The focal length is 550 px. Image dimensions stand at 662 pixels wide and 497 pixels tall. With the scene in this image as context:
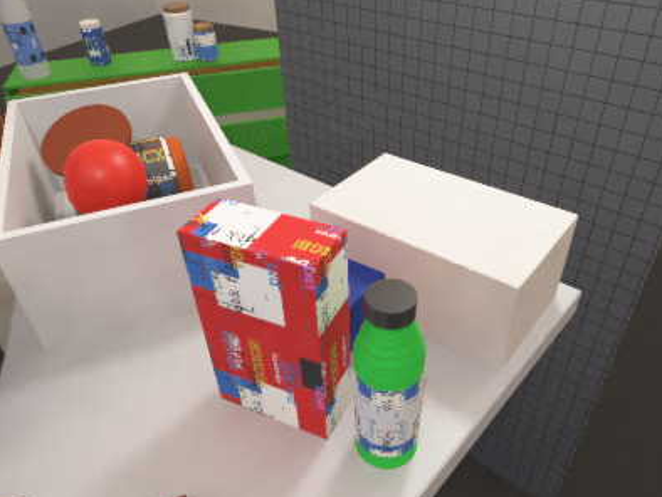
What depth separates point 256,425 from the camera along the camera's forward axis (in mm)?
411

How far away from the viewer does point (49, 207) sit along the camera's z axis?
64.0 cm

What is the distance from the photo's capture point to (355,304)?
44.3 cm

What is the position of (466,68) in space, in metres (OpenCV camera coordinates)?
(0.209, -0.278, 0.859)

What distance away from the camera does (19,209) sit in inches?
19.52

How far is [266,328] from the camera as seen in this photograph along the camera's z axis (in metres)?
0.353

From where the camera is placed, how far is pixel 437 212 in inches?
18.49

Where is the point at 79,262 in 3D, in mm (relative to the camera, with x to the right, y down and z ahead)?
(-201, 12, 446)

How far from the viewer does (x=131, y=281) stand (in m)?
0.473

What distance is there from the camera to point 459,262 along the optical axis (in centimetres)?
41.3

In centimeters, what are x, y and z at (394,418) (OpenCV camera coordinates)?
(4.0, 10.8, 34.2)

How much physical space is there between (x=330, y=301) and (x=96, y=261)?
22.2 centimetres

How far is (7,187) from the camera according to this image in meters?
0.478

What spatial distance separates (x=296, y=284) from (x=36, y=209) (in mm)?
377
